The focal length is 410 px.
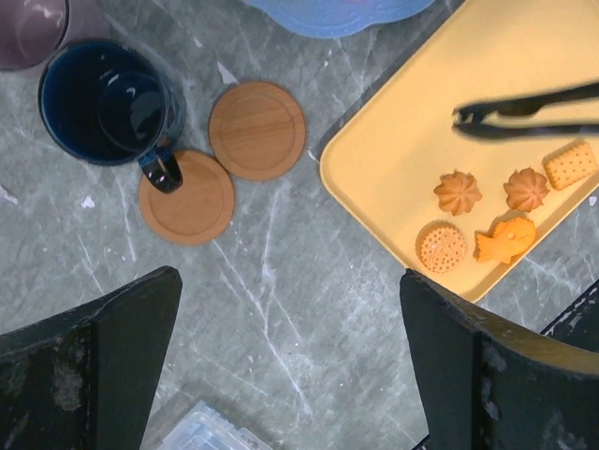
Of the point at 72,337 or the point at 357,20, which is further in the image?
the point at 357,20

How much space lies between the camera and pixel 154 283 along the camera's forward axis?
4.93 inches

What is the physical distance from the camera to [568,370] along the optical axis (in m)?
0.057

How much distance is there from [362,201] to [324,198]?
38 millimetres

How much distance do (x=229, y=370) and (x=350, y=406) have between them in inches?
5.41

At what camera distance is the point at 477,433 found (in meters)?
0.082

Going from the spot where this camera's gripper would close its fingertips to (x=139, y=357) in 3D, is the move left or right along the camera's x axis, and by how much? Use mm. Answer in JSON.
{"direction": "left", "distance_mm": 41}

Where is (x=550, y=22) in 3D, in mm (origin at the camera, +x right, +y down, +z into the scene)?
(236, -190, 374)

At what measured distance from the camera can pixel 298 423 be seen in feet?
1.440

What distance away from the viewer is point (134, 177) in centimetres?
38.3

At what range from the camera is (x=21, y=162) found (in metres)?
0.376

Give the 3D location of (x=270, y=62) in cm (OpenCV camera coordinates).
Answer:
(-2.7, -14.9, 37.1)

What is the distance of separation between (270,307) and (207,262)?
7.9 cm

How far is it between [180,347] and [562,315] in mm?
410

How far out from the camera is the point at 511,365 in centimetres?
6.9

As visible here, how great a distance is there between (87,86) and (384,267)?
313 millimetres

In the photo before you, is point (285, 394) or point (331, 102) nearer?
point (331, 102)

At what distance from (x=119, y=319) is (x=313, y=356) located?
349mm

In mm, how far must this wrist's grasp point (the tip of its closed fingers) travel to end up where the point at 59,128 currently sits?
246

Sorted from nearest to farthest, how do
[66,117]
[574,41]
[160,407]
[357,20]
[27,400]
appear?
[27,400] → [66,117] → [357,20] → [574,41] → [160,407]

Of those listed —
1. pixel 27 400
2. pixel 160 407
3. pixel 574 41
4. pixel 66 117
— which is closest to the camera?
pixel 27 400

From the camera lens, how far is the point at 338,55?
373 millimetres

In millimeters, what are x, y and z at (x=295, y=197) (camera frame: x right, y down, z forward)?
(-4, -27, 394)

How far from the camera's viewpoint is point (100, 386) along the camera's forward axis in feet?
0.306

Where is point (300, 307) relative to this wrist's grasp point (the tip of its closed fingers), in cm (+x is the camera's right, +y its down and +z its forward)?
(0.6, 6.6, 26.6)

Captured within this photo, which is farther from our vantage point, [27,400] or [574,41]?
[574,41]

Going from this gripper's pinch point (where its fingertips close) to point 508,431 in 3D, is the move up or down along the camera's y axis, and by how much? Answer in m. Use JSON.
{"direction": "down", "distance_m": 0.018}
